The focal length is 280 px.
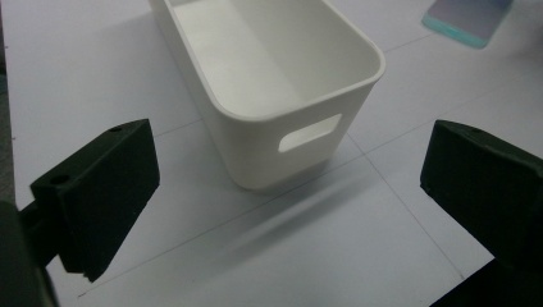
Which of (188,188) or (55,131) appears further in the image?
(55,131)

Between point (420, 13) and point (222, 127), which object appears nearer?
point (222, 127)

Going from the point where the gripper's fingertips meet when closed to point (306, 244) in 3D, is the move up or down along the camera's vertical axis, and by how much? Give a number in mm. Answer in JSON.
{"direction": "down", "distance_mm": 67}

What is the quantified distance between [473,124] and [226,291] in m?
0.252

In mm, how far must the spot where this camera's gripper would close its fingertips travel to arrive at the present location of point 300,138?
126

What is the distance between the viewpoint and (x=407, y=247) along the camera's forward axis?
0.193m

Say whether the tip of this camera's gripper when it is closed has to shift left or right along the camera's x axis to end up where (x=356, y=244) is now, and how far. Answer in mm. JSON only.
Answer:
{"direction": "right", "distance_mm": 54}

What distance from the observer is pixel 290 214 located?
0.660 feet

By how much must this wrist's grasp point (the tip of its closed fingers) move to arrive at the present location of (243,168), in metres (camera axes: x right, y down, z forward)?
(-0.022, 0.014, 0.063)

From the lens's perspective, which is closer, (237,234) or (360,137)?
(237,234)

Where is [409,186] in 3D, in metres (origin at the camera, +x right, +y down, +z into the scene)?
(0.108, 0.025, 0.217)

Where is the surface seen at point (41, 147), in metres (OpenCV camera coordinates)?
(-0.184, -0.005, 0.220)

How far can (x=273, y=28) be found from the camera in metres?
0.260

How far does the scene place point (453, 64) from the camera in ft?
0.956

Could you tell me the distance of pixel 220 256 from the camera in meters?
0.184

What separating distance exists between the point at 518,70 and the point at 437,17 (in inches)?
4.21

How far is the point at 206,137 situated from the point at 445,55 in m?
0.267

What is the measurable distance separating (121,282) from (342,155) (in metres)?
0.181

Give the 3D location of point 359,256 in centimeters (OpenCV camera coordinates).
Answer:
(5.9, 7.0, 18.8)

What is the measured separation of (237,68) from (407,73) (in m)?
0.172

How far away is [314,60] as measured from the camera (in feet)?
0.702

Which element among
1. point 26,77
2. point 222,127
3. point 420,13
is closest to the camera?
point 222,127

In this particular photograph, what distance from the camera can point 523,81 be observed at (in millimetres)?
282

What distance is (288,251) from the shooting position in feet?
0.616

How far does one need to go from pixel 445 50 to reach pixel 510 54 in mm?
72

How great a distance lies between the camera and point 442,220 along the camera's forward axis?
0.667ft

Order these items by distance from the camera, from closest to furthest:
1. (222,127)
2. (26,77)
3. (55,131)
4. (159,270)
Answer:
(222,127)
(159,270)
(55,131)
(26,77)
